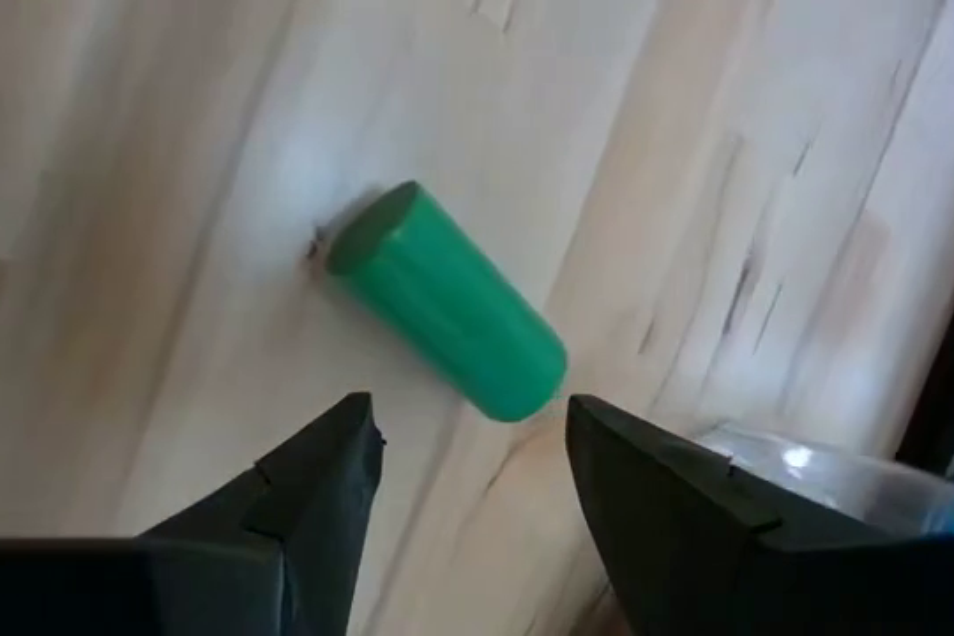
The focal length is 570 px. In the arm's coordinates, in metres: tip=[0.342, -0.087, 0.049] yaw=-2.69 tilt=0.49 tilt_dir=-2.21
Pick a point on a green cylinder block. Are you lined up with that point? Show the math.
Green cylinder block: at (447, 331)
Spot straight below the gripper: (383, 366)
Offset right in the picture ≈ 0.005 m
Offset up in the picture ≈ 0.013 m
Picture right, in the arm's axes = (cos(yaw), sin(yaw)) = (cos(-2.69), sin(-2.69)) = (-0.900, -0.436)
Picture up, in the arm's axes = (-sin(yaw), cos(yaw)) = (0.436, -0.900)
Move = offset right × picture right + offset up × picture up = 0.005 × (-0.900, -0.436) + 0.013 × (0.436, -0.900) = (0.001, -0.014) m
Goal = tip + move = (0.342, -0.087) + (0.001, -0.014) = (0.343, -0.101) m
Length of the move = √(0.001² + (-0.014)²) = 0.014 m
Lined up (within 0.02 m)? 0.014 < 0.02, so yes
